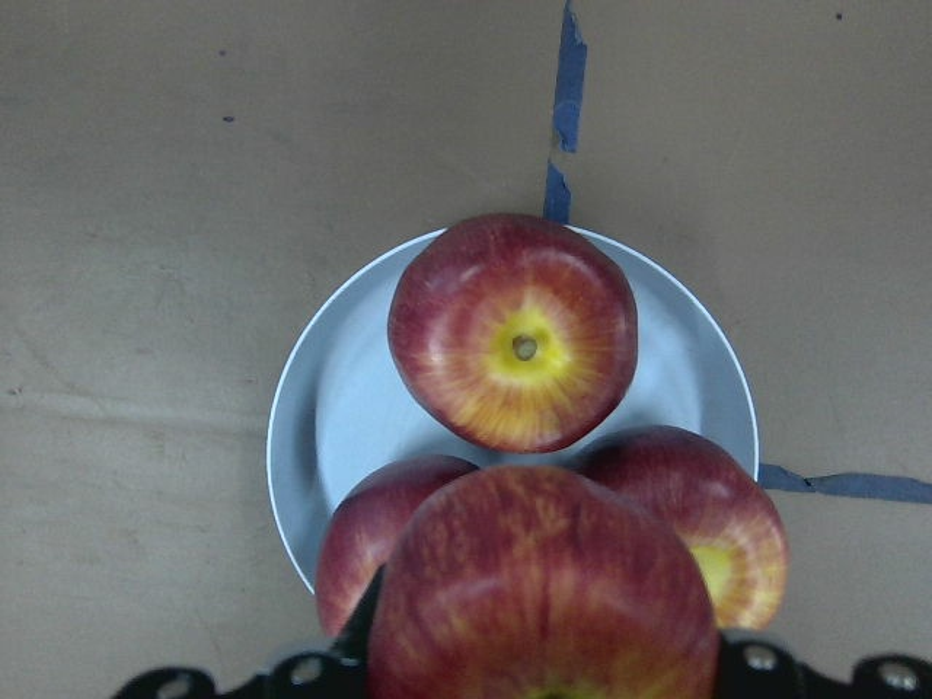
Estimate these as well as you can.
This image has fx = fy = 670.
[request] what is distance of the apple located at (513, 316) to the camera
[A] 7.5 inches [B] 4.7 inches [C] 1.9 inches [D] 3.0 inches
[reply] [A] 7.5 inches
[request] Does the apple located at (513, 316) fit in 4 inches of space side to side?
[A] No [B] Yes
[reply] [B] Yes
